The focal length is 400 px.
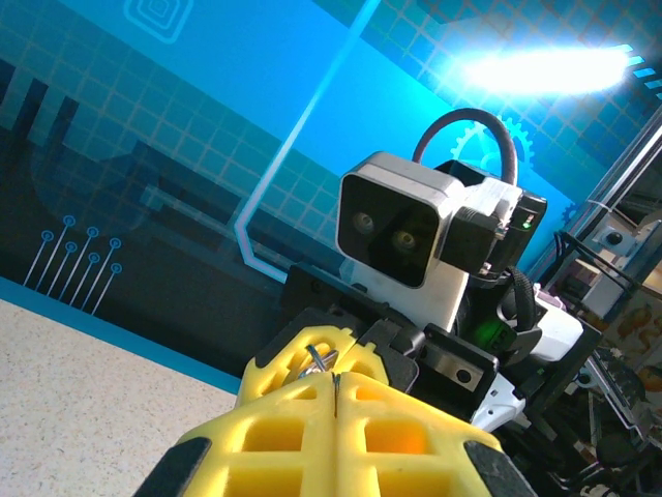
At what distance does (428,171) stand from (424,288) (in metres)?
0.05

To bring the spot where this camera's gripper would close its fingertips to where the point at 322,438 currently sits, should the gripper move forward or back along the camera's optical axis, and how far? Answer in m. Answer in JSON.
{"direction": "back", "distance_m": 0.029}

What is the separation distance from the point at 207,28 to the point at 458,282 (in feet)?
1.83

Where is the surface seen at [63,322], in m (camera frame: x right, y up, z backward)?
(-0.418, -0.117, -0.624)

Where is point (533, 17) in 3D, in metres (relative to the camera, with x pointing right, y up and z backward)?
(0.314, 0.357, -0.617)

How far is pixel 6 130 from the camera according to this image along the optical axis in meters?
0.57

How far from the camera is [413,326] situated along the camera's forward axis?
17.1 cm

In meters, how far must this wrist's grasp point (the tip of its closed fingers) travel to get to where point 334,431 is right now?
0.03

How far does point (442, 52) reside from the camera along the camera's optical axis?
0.62 m

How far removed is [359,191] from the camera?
0.515ft

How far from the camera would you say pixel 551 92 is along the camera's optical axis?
0.66 metres

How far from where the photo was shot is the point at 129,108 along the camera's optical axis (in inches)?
23.00

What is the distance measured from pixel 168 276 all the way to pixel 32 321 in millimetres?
195

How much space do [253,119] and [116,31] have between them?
0.22m

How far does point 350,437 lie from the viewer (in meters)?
0.06

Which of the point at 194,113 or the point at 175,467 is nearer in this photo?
the point at 175,467

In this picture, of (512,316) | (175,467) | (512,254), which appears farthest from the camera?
(512,316)

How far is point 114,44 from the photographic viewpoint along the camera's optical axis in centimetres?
55.5

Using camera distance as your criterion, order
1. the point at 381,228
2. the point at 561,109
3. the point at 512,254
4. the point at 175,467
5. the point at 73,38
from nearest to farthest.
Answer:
the point at 175,467, the point at 381,228, the point at 512,254, the point at 73,38, the point at 561,109

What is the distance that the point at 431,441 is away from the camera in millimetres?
64

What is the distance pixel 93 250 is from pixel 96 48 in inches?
11.81

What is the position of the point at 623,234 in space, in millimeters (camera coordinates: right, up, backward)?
(516, 23, -703)

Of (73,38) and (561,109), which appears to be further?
(561,109)

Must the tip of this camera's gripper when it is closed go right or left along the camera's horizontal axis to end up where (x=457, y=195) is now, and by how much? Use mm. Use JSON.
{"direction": "right", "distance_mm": 45}

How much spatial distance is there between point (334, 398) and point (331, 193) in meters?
0.60

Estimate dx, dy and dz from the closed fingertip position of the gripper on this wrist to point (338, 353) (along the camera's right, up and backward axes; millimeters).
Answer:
(2, -5, -57)

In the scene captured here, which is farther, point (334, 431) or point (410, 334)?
point (410, 334)
